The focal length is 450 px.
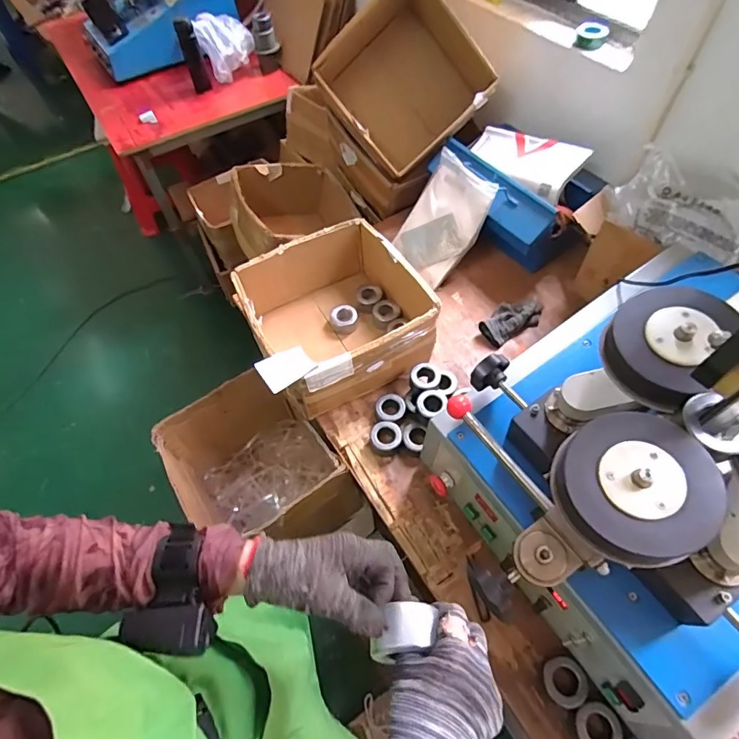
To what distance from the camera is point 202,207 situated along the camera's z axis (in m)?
1.576

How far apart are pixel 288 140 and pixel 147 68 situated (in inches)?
24.55

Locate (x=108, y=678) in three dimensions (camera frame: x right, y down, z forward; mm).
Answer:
(-163, 192, 279)

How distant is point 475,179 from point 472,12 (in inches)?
21.16

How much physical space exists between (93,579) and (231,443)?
770mm

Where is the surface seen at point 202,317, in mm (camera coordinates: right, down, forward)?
(-716, -224, 1917)

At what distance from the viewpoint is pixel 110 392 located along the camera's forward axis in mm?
1760

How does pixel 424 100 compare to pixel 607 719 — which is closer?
pixel 607 719

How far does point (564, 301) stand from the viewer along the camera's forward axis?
3.537ft

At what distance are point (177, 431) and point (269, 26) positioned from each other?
1462mm

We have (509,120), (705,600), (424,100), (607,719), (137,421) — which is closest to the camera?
(705,600)

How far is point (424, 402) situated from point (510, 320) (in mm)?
307

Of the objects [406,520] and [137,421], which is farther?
[137,421]

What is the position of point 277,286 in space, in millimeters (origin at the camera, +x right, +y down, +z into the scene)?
(-215, -194, 1048)

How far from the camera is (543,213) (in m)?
0.978

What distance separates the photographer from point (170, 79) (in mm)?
1631

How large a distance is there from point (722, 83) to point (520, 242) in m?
0.411

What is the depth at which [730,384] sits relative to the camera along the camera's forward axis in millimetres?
412

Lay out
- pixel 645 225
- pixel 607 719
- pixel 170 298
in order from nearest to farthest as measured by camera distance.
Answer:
pixel 607 719, pixel 645 225, pixel 170 298

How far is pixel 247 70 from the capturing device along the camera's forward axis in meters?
1.659

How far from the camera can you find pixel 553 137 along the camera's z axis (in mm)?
1061

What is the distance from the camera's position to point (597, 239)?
0.920 m

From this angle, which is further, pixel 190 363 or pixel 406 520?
pixel 190 363
